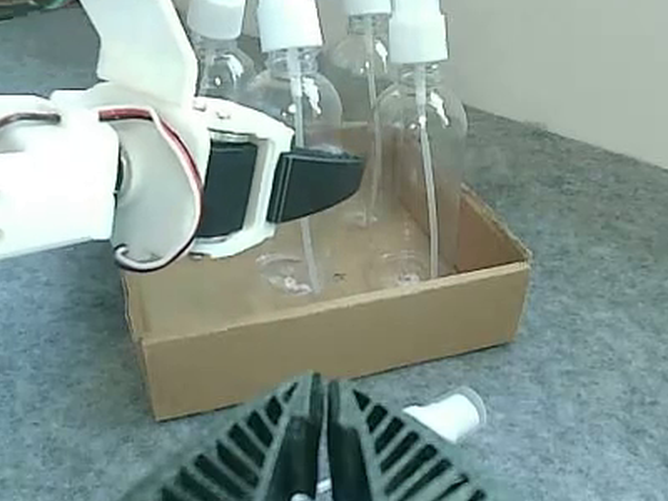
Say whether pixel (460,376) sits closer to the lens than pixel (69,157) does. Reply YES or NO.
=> NO
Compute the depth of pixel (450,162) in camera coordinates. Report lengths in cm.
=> Around 31.1cm
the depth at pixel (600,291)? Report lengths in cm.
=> Around 34.9cm
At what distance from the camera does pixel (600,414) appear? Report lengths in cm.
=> Around 28.4cm
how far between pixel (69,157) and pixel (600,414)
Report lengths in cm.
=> Around 20.9cm
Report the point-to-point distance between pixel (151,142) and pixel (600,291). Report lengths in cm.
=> Around 22.5cm
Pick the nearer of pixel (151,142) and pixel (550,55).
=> Pixel (151,142)
